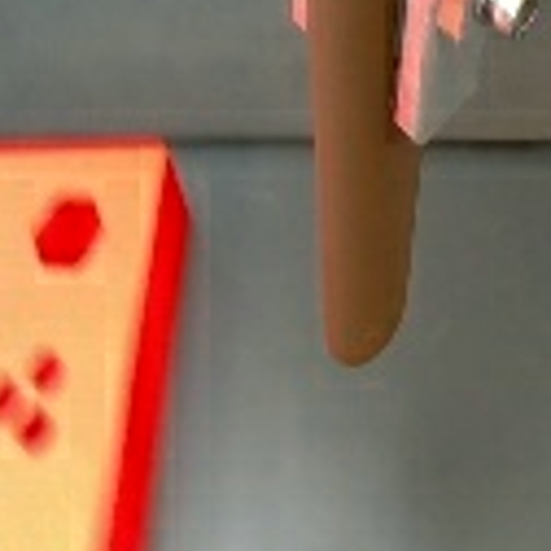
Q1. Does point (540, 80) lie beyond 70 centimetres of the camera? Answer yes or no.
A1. no

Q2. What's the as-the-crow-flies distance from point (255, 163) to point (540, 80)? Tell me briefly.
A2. About 17 centimetres.

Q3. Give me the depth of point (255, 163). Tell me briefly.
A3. That's 41 centimetres.

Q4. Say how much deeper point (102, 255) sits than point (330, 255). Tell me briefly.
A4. Point (102, 255) is farther by 14 centimetres.

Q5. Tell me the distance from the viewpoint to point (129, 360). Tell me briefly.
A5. Roughly 32 centimetres.

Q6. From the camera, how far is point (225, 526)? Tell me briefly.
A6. Looks like 33 centimetres.

